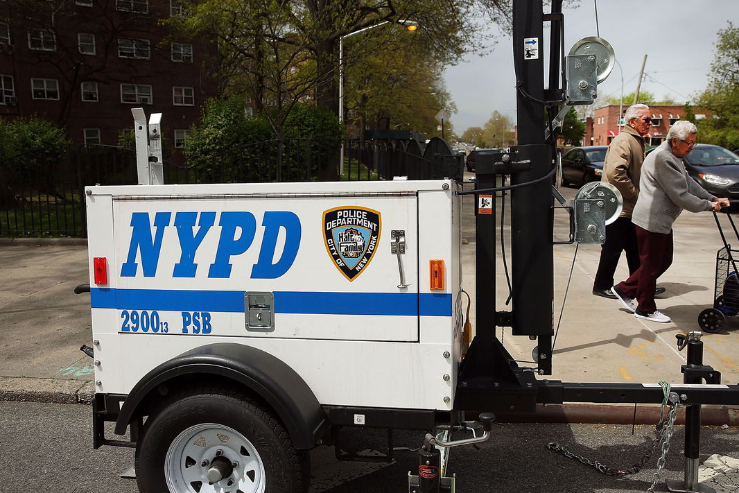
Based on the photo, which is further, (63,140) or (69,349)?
(63,140)

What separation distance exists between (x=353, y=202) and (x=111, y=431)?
2.88m

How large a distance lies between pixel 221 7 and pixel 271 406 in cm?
1309

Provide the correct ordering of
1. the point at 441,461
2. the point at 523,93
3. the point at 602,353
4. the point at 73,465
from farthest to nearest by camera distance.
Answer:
the point at 602,353, the point at 73,465, the point at 523,93, the point at 441,461

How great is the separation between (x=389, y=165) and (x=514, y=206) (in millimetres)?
14317

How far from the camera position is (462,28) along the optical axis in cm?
2230

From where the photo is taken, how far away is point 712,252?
9987mm

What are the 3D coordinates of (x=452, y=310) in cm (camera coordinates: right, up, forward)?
(38, -29, 285)

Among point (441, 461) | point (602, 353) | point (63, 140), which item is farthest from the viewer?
point (63, 140)

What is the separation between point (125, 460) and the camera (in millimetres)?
4016

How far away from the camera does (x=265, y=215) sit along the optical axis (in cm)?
295

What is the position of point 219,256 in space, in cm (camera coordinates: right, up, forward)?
(-72, -5, 301)

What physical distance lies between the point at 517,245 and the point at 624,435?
190 cm

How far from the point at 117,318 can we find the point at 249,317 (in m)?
0.71

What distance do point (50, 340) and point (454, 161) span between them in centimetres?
426

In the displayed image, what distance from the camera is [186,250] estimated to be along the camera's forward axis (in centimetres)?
305

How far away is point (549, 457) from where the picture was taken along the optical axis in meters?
3.94

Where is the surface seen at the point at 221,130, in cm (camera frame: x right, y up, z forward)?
(-342, 269, 1460)

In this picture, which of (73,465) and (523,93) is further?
(73,465)

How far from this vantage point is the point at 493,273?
3.14 metres

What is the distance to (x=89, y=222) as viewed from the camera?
313cm

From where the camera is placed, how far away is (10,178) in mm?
14177

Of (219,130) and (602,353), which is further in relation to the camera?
(219,130)
